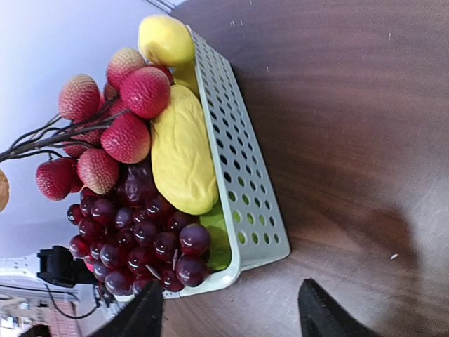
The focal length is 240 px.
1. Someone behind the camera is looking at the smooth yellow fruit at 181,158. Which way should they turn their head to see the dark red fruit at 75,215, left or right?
Left
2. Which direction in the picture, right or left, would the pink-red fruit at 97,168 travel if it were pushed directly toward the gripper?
Right
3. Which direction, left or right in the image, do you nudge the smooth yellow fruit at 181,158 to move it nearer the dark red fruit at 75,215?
Left
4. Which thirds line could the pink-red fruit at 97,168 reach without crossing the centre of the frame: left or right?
Left
